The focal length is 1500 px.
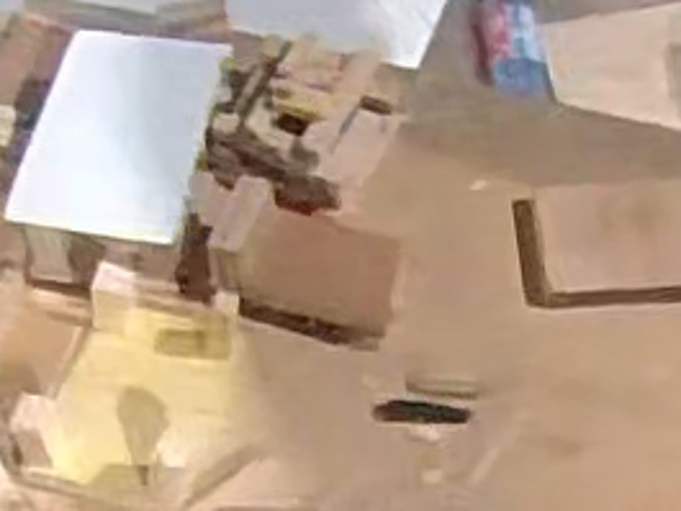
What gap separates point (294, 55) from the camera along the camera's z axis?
0.805 metres

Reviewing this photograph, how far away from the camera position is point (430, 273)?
2.579ft

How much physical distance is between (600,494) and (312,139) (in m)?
0.228

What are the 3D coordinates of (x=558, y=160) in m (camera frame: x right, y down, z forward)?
(0.120, -0.052, 0.841)

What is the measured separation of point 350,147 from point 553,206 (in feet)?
0.375

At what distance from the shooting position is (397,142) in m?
0.839

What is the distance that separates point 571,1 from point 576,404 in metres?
1.160

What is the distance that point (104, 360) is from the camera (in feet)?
2.425

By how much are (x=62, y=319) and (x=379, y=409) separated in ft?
0.539

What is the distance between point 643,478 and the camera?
0.731 meters

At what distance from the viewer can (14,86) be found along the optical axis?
0.872 metres

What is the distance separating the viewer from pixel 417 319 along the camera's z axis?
0.771m

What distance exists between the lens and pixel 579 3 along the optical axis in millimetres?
1840

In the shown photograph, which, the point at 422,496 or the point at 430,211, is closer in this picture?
the point at 422,496

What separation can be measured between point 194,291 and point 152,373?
0.158ft

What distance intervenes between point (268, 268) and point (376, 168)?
0.108 meters

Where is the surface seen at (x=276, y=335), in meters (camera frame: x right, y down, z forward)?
(-0.032, 0.040, 0.756)

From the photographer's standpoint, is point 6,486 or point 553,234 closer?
point 6,486

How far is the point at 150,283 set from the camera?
0.753m

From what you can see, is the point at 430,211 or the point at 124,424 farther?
the point at 430,211

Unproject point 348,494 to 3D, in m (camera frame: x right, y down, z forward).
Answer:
(0.004, 0.114, 0.715)
